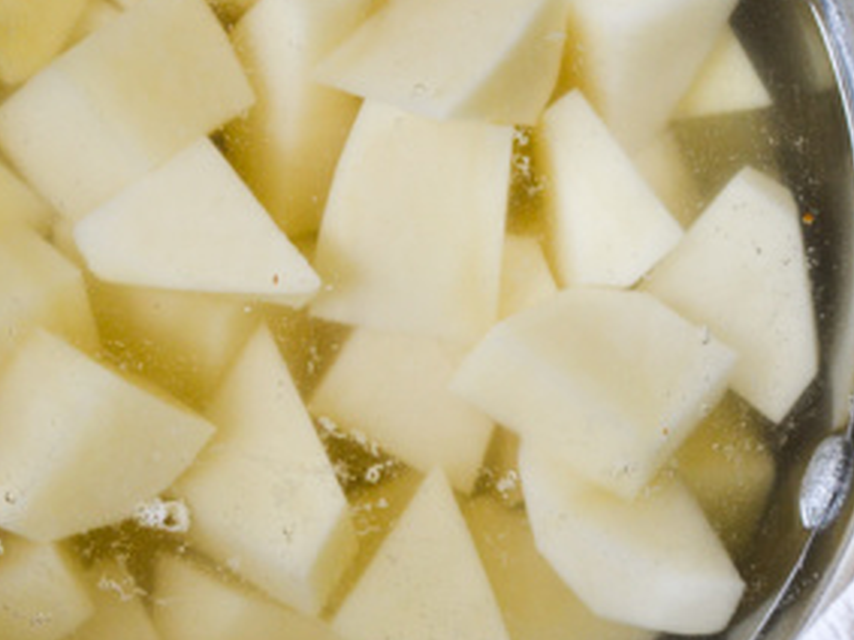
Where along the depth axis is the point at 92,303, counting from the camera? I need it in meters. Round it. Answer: 0.38 m
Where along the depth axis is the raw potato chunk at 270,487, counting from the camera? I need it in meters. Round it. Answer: 0.38 m
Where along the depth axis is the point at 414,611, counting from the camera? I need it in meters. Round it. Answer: 0.38 m
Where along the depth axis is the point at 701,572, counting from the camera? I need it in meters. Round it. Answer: 0.38 m
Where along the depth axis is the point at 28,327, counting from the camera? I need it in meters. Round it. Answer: 0.37 m
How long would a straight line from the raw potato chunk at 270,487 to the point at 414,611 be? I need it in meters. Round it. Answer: 0.03 m
